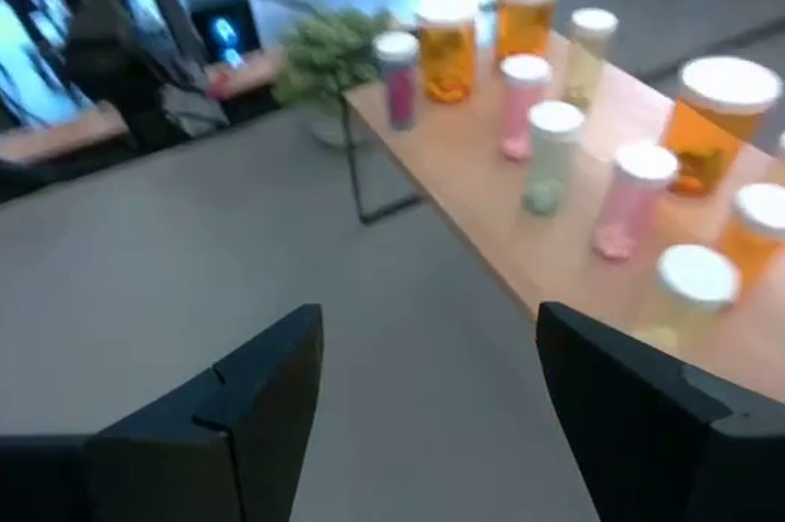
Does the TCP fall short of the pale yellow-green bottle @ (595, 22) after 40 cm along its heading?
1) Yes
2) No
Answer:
2) No
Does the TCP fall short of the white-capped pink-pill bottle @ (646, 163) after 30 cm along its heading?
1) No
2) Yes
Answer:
1) No
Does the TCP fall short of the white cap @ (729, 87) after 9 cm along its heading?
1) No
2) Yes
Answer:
2) Yes
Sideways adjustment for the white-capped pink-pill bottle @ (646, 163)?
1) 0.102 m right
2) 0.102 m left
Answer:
1) 0.102 m right
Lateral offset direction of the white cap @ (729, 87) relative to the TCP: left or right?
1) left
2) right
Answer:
2) right
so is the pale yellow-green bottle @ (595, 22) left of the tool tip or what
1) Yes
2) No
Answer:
2) No
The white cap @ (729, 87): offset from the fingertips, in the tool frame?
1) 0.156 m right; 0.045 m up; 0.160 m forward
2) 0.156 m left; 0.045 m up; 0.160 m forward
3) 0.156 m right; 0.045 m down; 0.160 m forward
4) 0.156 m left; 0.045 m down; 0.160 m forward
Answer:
1) 0.156 m right; 0.045 m up; 0.160 m forward
